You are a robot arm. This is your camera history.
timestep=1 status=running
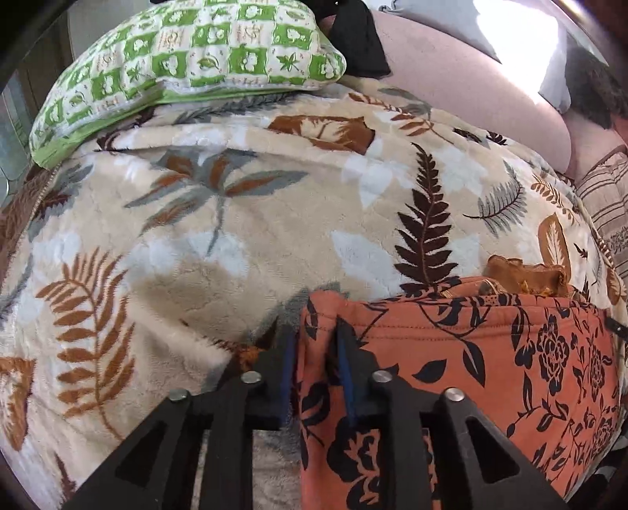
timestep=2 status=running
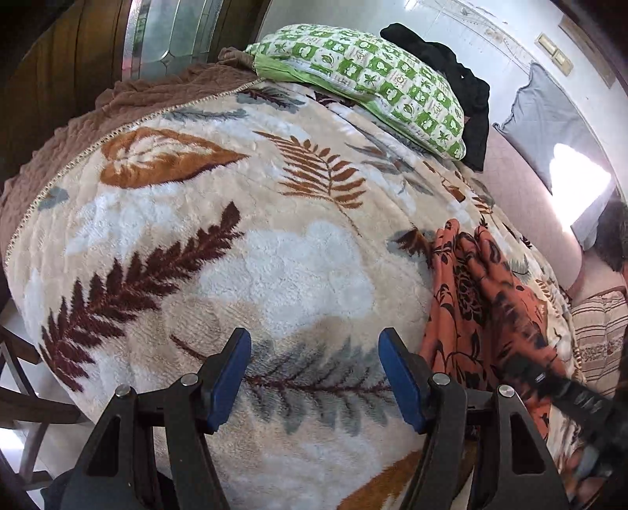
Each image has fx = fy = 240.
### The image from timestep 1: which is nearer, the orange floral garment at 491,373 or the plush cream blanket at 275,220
The orange floral garment is in front.

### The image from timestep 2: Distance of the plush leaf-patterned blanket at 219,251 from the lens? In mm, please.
It's 165 millimeters away.

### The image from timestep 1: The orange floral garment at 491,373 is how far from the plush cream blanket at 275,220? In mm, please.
roughly 191 millimeters

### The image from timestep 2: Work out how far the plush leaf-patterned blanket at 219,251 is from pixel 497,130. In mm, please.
It comes to 880 millimeters.

